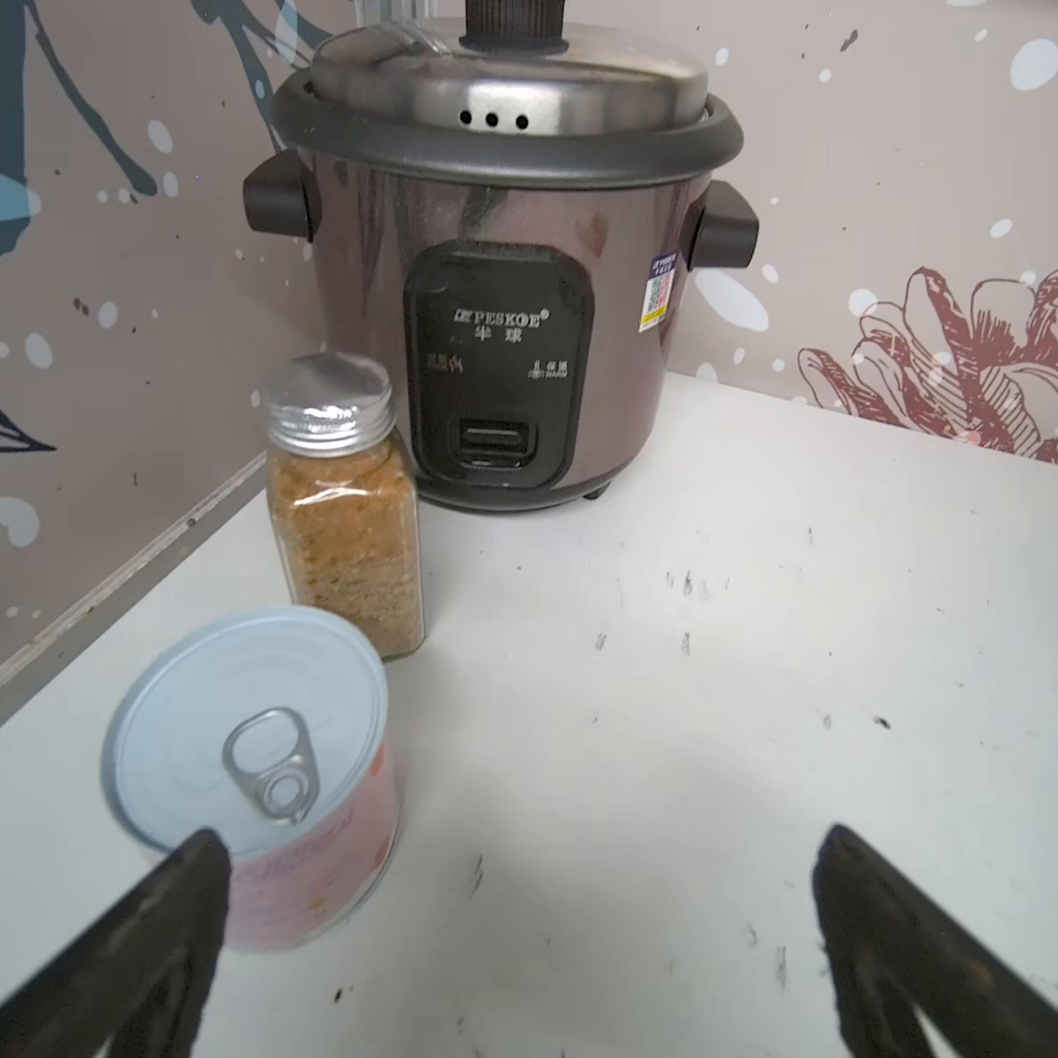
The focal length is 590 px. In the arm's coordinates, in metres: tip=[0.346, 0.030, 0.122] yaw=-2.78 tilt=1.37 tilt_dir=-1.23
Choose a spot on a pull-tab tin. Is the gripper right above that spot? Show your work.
Pull-tab tin: pixel (251, 761)
Spot straight below the gripper: (483, 1048)
Gap right in the image ≈ -0.067 m
Gap up in the image ≈ 0.043 m
Image right, in the arm's axes = (cos(yaw), sin(yaw)) = (cos(-2.78), sin(-2.78)) = (-0.935, -0.354)
Image up, in the arm's axes = (-sin(yaw), cos(yaw)) = (0.354, -0.935)
Move = gap right × image right + gap up × image up = -0.067 × (-0.935, -0.354) + 0.043 × (0.354, -0.935) = (0.078, -0.016) m
Goal = tip + move = (0.346, 0.030) + (0.078, -0.016) = (0.424, 0.014) m
Distance to move = √(0.078² + (-0.016)²) = 0.080 m
Lined up (within 0.02 m)? 0.080 ≥ 0.02, so no
